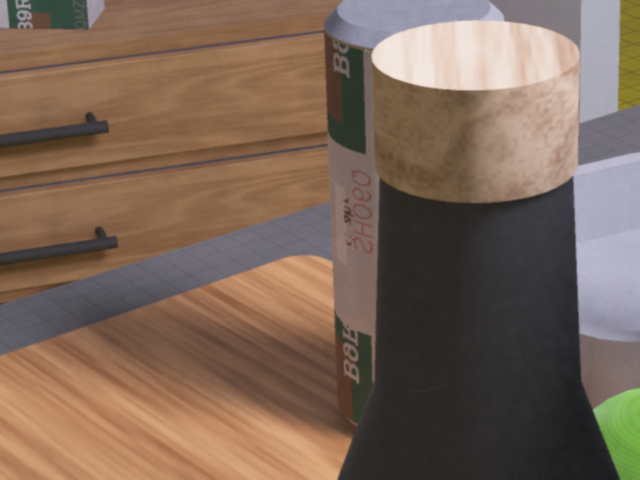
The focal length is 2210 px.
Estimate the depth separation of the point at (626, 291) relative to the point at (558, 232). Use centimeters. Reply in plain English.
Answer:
Compared with the point at (558, 232), the point at (626, 291) is farther from the lens by 44.8 cm.
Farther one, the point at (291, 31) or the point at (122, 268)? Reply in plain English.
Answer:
Between the point at (291, 31) and the point at (122, 268), the more distant from the lens is the point at (291, 31).
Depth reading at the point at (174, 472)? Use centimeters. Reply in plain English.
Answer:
The z-distance from the camera to the point at (174, 472) is 67.1 cm.
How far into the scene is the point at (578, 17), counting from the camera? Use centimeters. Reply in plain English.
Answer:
The point at (578, 17) is at a depth of 205.2 cm.
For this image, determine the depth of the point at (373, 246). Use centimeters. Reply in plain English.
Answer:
The photo places the point at (373, 246) at a depth of 65.3 cm.
